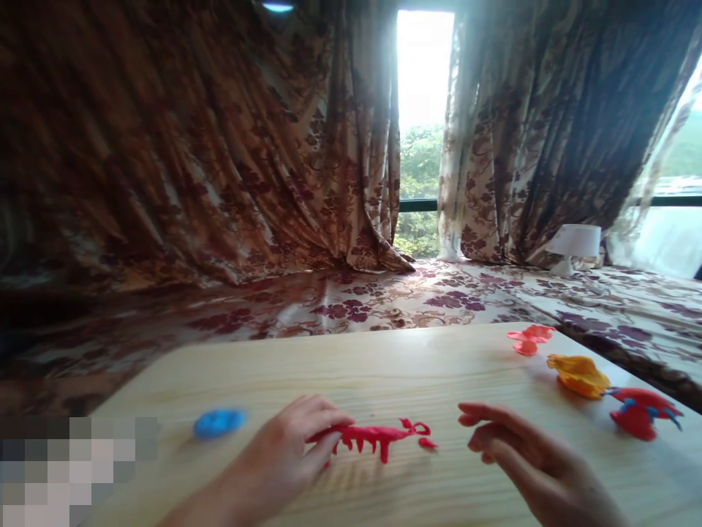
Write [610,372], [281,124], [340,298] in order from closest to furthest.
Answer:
[610,372] < [340,298] < [281,124]

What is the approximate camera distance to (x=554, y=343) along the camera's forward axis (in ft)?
1.338

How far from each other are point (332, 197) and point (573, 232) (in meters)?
1.243

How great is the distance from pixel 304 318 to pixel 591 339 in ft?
2.965

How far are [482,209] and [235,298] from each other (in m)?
1.455

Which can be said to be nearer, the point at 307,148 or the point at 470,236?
the point at 307,148

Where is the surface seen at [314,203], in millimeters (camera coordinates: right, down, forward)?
(-209, -462, 1372)

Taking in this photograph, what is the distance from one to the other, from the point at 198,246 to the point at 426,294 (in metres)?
1.237

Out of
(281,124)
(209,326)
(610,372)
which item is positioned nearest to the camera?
(610,372)

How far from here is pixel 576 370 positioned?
0.990 feet

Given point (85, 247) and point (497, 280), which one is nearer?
point (497, 280)

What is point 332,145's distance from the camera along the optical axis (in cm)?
124.8

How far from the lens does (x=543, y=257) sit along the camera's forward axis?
4.208 feet

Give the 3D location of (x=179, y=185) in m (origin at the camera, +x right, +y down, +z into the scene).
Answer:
(-0.856, -0.516, 1.235)

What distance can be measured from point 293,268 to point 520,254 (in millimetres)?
1474

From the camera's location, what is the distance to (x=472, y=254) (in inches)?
57.97

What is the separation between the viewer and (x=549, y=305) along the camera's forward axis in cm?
82.6

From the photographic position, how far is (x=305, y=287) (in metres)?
1.193

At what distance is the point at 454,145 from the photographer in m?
1.294

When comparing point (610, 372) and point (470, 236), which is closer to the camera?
point (610, 372)

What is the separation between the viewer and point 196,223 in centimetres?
129.7

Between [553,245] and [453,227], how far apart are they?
1.840 ft

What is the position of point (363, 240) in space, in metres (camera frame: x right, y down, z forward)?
(0.073, -0.174, 1.358)
